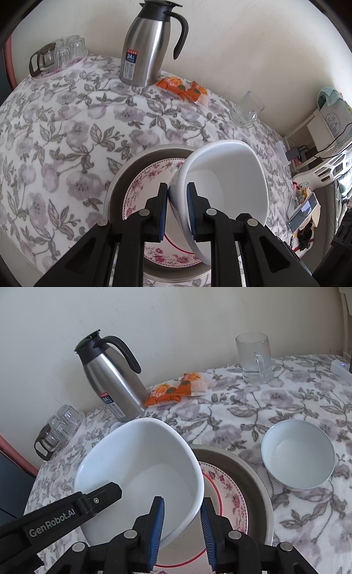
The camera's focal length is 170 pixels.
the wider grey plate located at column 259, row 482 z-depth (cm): 18
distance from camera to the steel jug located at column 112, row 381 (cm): 42
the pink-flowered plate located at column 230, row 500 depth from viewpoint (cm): 20
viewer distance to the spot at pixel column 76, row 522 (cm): 8
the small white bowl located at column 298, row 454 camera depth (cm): 21
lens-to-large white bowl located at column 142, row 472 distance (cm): 19
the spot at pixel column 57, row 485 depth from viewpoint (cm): 46
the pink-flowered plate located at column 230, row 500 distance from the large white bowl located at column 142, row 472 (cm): 11
